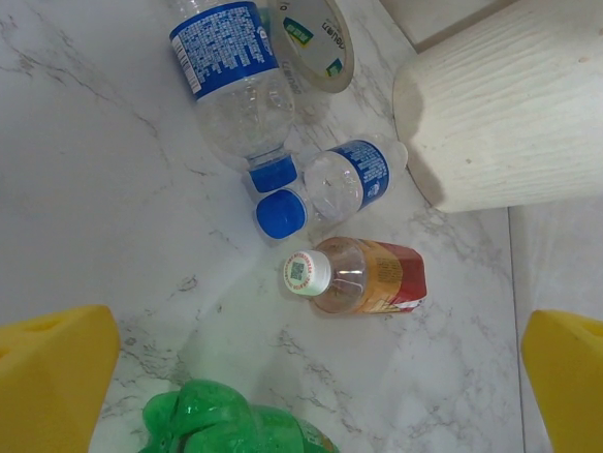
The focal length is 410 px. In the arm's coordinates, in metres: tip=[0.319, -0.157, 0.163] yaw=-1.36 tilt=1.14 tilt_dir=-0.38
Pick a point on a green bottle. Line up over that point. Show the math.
Green bottle: at (225, 422)
Where the gripper would land: (68, 332)
Offset right in the picture ≈ 0.056 m
Offset up in the picture ≈ -0.038 m
Picture right, in the arm's axes = (cos(yaw), sin(yaw)) = (cos(-1.36), sin(-1.36)) = (0.209, -0.978)
Picture up, in the arm's axes = (-sin(yaw), cos(yaw)) = (0.978, 0.209)
Move = offset right · picture right + offset up · picture up = 0.056 · (0.209, -0.978) + (-0.038) · (0.978, 0.209) = (-0.025, -0.063) m
Goal = tip + move = (0.319, -0.157) + (-0.025, -0.063) = (0.294, -0.220) m
Length of the move = √((-0.025)² + (-0.063)²) = 0.068 m
Lined up before the move (within 0.02 m)? 0.068 ≥ 0.02, so no
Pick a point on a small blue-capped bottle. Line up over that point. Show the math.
Small blue-capped bottle: at (338, 175)
Where the gripper would land: (68, 332)
Offset right in the picture ≈ 0.138 m
Offset up in the picture ≈ 0.112 m
Picture right, in the arm's axes = (cos(yaw), sin(yaw)) = (cos(-1.36), sin(-1.36)) = (0.209, -0.978)
Picture up, in the arm's axes = (-sin(yaw), cos(yaw)) = (0.978, 0.209)
Move = offset right · picture right + offset up · picture up = 0.138 · (0.209, -0.978) + 0.112 · (0.978, 0.209) = (0.138, -0.112) m
Goal = tip + move = (0.319, -0.157) + (0.138, -0.112) = (0.457, -0.269) m
Length of the move = √(0.138² + (-0.112)²) = 0.178 m
Lined up before the move (within 0.02 m)? 0.178 ≥ 0.02, so no
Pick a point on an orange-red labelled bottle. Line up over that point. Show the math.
Orange-red labelled bottle: at (363, 278)
Where the gripper would land: (68, 332)
Offset right in the picture ≈ 0.162 m
Offset up in the picture ≈ 0.041 m
Picture right, in the arm's axes = (cos(yaw), sin(yaw)) = (cos(-1.36), sin(-1.36)) = (0.209, -0.978)
Picture up, in the arm's axes = (-sin(yaw), cos(yaw)) = (0.978, 0.209)
Move = offset right · picture right + offset up · picture up = 0.162 · (0.209, -0.978) + 0.041 · (0.978, 0.209) = (0.074, -0.150) m
Goal = tip + move = (0.319, -0.157) + (0.074, -0.150) = (0.393, -0.307) m
Length of the move = √(0.074² + (-0.150)²) = 0.167 m
Lined up before the move (within 0.02 m)? 0.167 ≥ 0.02, so no
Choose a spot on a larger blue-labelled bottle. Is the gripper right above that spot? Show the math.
Larger blue-labelled bottle: at (229, 60)
Where the gripper would land: (68, 332)
Offset right in the picture ≈ 0.037 m
Offset up in the picture ≈ 0.150 m
Picture right, in the arm's axes = (cos(yaw), sin(yaw)) = (cos(-1.36), sin(-1.36)) = (0.209, -0.978)
Picture up, in the arm's axes = (-sin(yaw), cos(yaw)) = (0.978, 0.209)
Move = offset right · picture right + offset up · picture up = 0.037 · (0.209, -0.978) + 0.150 · (0.978, 0.209) = (0.154, -0.005) m
Goal = tip + move = (0.319, -0.157) + (0.154, -0.005) = (0.473, -0.162) m
Length of the move = √(0.154² + (-0.005)²) = 0.154 m
Lined up (within 0.02 m)? 0.154 ≥ 0.02, so no
